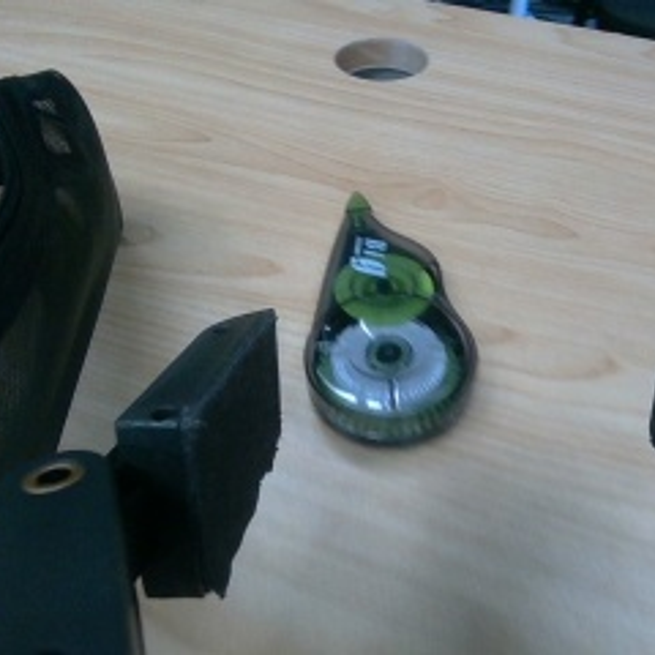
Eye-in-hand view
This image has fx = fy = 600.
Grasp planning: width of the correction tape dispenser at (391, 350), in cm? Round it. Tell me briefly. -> For the correction tape dispenser at (391, 350), the width is 5 cm.
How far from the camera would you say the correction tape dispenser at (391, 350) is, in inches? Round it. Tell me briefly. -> The distance between the lens and the correction tape dispenser at (391, 350) is 7 in.
